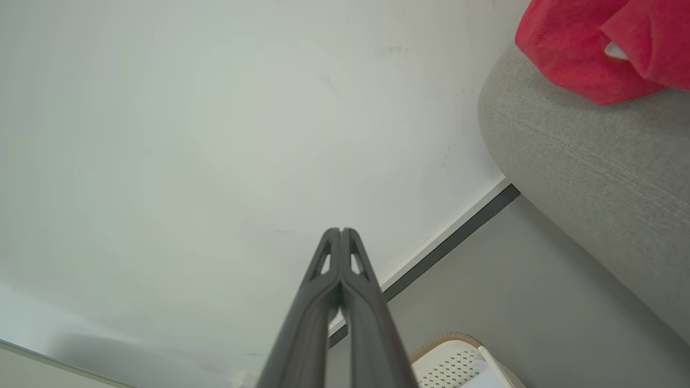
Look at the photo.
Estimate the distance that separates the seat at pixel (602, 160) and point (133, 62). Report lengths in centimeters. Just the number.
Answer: 63.7
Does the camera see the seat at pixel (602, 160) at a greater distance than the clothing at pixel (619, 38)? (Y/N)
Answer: Y
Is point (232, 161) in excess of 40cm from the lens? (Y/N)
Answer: Y
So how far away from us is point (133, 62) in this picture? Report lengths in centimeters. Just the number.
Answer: 47.8
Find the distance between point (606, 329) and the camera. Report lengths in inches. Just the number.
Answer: 15.1
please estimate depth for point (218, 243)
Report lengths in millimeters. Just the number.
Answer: 663
